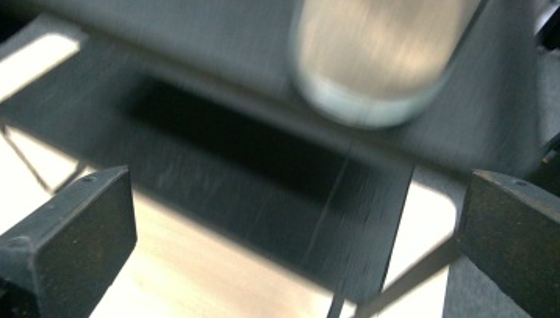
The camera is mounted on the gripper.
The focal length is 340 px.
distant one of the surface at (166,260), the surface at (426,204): The surface at (426,204)
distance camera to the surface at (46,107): 0.332 m
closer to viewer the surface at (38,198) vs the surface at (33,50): The surface at (38,198)
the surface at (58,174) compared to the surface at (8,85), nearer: The surface at (58,174)
